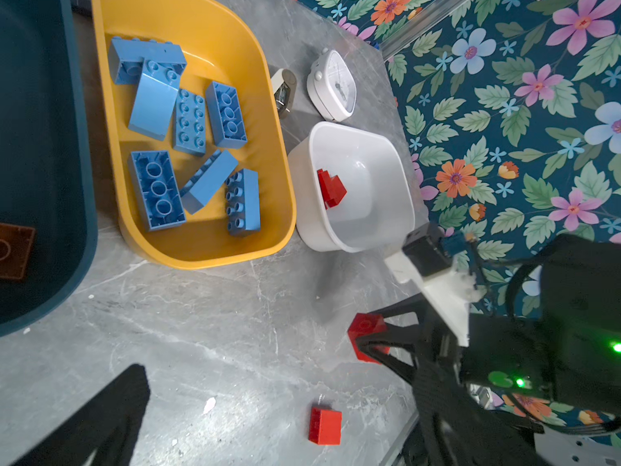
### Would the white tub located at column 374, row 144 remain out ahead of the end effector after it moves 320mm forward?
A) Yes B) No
A) Yes

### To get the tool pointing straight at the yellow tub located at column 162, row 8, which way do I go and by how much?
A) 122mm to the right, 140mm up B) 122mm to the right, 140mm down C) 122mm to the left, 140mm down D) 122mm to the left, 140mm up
D) 122mm to the left, 140mm up

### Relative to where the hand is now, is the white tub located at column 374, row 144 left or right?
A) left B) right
B) right

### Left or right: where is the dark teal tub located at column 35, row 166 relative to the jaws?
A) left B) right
A) left

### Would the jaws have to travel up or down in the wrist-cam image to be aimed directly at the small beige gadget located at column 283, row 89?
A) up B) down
A) up

